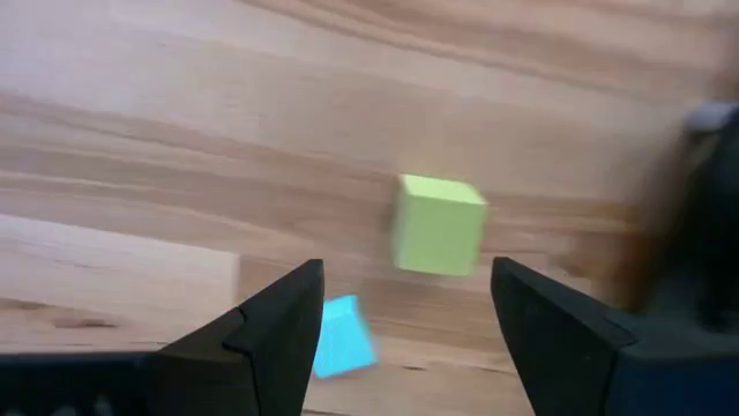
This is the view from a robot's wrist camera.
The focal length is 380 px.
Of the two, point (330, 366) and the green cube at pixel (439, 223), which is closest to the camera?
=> the green cube at pixel (439, 223)
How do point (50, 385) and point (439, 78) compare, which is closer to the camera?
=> point (50, 385)
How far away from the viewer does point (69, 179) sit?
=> about 15.8 centimetres
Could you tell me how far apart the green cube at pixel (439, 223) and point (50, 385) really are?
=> about 11.5 centimetres
